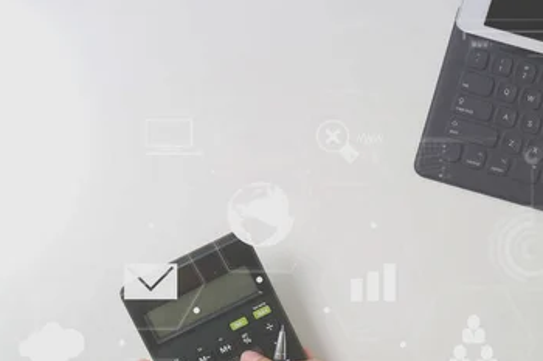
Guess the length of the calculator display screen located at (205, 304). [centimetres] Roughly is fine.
close to 8 cm
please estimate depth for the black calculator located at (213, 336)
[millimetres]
Somewhere near 817 mm.
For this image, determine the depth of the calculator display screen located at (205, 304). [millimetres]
That's 815 mm.
